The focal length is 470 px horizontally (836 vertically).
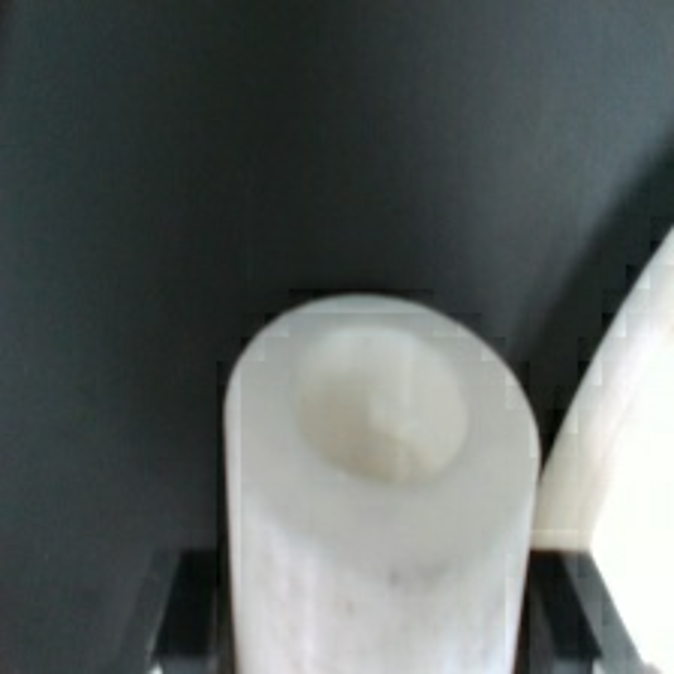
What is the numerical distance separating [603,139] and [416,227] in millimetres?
37

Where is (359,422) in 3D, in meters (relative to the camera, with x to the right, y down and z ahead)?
(0.004, 0.012, 0.108)

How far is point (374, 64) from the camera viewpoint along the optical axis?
86mm

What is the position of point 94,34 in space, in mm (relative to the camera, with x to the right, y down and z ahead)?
(-42, -29, 82)

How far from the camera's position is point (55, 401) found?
0.300 feet

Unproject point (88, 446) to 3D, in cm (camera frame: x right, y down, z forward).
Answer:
(-4.9, 1.3, 9.3)

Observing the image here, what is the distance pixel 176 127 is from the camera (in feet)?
0.280

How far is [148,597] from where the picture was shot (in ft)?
0.331

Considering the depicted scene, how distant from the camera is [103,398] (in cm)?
9.2

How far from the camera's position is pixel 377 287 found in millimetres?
95

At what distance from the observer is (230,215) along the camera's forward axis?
3.47 inches

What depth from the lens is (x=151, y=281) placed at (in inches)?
3.51

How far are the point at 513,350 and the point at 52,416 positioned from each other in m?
0.091

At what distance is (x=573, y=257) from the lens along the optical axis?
94 millimetres

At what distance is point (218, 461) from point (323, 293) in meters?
0.029

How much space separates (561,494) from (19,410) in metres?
0.106

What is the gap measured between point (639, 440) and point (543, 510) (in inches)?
0.82

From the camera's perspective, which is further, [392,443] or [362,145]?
[392,443]
